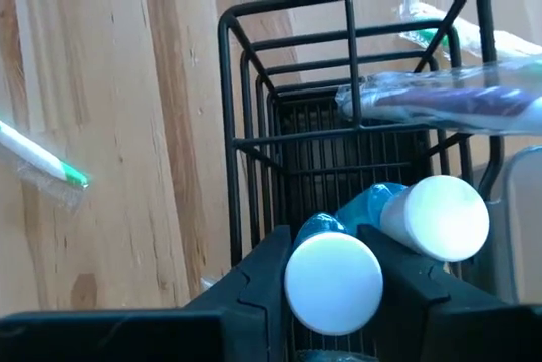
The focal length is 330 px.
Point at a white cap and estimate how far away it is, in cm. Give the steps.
Position in the image: (333, 270)
Opposite edges: (334, 232), (334, 335)
Size in the image = 335 - 232 = 103 px
Real size ≈ 2.2 cm
Depth = focal length · real size / size in the image = 330 · 2.2 / 103 = 7.0 cm
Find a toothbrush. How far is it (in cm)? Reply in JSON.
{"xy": [1, 131], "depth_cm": 19.5}
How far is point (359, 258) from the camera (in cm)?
7.1
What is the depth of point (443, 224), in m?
0.076
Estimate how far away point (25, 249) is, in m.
0.198
